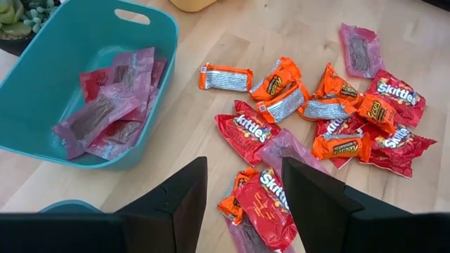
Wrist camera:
Sideways bump of the pink wrapper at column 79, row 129 with the gripper: trailing edge is right or left, camera view? Answer: right
Compared with the pink wrapper, which side edge of the frame is the red pack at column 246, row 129 farther from, right or left? Answer: left
A pointer held at the orange candy at column 333, row 145 should indicate the red pack. Which way in the image does it aim horizontally, left or right? Answer: left
Suppose the picture is shown in a mirror. Does the orange candy at column 333, row 145 then appear on the left? Answer: yes
